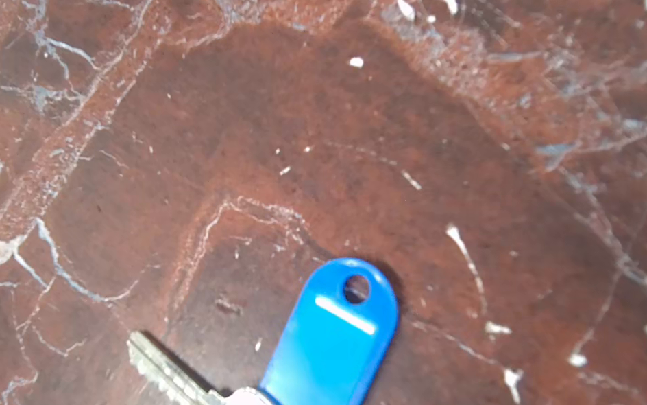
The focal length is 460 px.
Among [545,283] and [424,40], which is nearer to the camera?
[545,283]

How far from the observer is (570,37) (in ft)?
0.363

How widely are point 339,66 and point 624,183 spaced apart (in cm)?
6.8

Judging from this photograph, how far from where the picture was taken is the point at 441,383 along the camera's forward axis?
95 mm

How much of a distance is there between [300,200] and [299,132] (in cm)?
1.7

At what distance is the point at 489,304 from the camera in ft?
0.321

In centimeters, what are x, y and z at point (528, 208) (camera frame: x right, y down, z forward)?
(4.3, 0.2, 10.2)

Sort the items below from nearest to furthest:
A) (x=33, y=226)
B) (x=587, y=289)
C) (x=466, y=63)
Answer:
(x=587, y=289)
(x=466, y=63)
(x=33, y=226)

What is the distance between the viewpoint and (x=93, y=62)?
0.490ft

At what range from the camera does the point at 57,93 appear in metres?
0.150

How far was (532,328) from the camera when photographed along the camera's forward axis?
3.72 inches

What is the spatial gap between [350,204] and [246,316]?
0.117ft

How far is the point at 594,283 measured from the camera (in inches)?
3.71

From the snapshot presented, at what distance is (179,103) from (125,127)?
0.062 feet

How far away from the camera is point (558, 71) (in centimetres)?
10.9

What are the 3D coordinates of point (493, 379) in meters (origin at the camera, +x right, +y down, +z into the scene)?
(0.034, 0.034, 0.093)

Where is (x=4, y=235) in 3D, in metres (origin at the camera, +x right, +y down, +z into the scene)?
(-0.102, 0.010, 0.139)

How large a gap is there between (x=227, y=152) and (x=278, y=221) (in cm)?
2.5

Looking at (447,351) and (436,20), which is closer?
(447,351)

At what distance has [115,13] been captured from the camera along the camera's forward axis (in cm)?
15.3

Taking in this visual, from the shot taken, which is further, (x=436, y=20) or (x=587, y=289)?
(x=436, y=20)

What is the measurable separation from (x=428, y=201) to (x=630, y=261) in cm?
4.0

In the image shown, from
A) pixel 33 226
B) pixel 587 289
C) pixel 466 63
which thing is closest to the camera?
pixel 587 289
